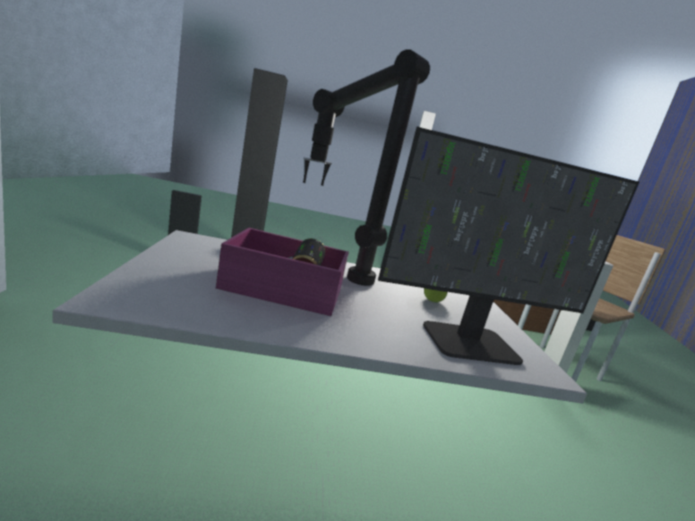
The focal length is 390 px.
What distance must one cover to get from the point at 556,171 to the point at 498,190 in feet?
0.461

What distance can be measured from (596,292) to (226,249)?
181.4 cm

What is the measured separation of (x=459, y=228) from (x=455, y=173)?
0.127 metres

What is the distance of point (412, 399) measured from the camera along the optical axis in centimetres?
175.5

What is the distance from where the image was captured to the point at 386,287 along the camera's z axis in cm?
126.4

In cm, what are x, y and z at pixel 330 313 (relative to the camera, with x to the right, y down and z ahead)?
(-4.1, 13.2, 97.0)

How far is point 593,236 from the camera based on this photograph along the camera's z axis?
3.090 feet

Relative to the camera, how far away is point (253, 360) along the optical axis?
178.2cm

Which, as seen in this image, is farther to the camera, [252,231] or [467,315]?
[252,231]

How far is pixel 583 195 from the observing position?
0.904 meters

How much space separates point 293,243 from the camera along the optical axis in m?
1.130

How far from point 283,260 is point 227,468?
2.393ft

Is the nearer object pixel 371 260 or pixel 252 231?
pixel 252 231

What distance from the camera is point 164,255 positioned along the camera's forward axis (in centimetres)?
111.7

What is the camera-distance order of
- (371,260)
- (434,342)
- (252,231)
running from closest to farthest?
1. (434,342)
2. (252,231)
3. (371,260)

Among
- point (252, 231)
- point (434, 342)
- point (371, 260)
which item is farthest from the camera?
point (371, 260)

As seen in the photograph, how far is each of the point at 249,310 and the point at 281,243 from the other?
280 millimetres

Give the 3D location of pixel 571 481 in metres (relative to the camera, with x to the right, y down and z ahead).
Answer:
(0.853, 0.840, 1.477)

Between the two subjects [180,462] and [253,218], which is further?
[253,218]

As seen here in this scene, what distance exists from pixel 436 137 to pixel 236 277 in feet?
1.873

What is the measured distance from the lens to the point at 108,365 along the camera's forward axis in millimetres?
1540

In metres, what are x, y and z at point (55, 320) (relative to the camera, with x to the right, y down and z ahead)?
(-0.555, 0.115, 0.748)

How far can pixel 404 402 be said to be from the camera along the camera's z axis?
1.723m
